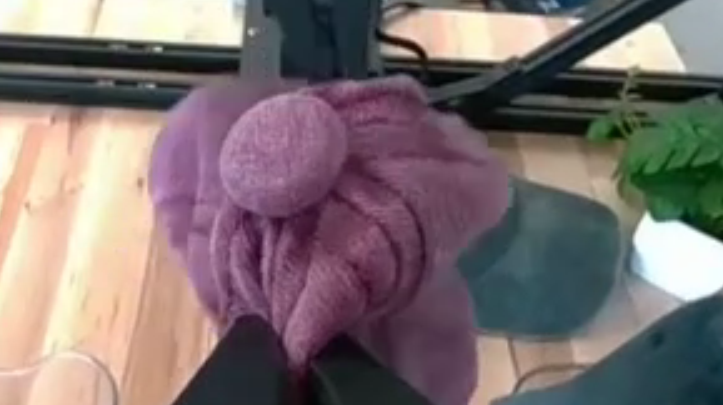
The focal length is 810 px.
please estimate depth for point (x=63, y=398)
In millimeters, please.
496 millimeters.

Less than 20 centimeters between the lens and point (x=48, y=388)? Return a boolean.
False

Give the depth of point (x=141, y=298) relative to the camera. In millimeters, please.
562 millimeters.

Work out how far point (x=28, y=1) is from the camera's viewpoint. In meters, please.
0.839 meters.

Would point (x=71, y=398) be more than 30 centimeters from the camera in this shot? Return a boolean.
True

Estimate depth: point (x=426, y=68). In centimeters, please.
78.3 centimeters.

